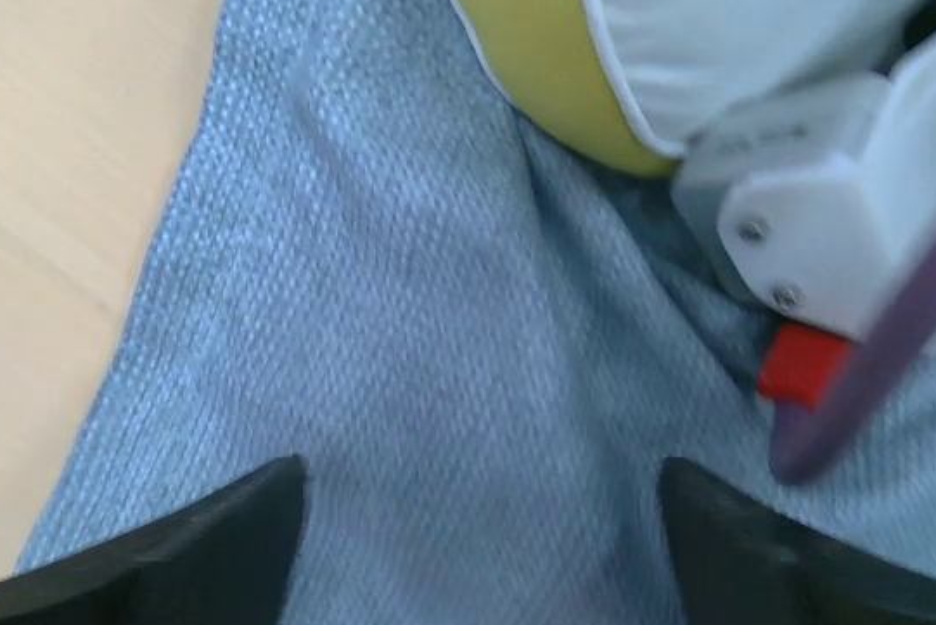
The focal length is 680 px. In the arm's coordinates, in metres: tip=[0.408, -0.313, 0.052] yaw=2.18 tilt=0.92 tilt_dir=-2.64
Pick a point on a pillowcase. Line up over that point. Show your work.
Pillowcase: pixel (435, 371)
Where the gripper would land: (477, 467)
Offset right in the picture ≈ -0.010 m
Offset up in the picture ≈ 0.023 m
Picture right, in the arm's axes = (cos(yaw), sin(yaw)) = (cos(2.18), sin(2.18)) = (-0.572, 0.820)
Picture up, in the arm's axes = (-sin(yaw), cos(yaw)) = (-0.820, -0.572)
Move = offset right · picture right + offset up · picture up = -0.010 · (-0.572, 0.820) + 0.023 · (-0.820, -0.572) = (-0.013, -0.021) m
Target = tip + move = (0.408, -0.313) + (-0.013, -0.021) = (0.395, -0.334) m
Length of the move = √((-0.013)² + (-0.021)²) = 0.025 m
Already lined up (within 0.02 m)? 0.025 ≥ 0.02, so no
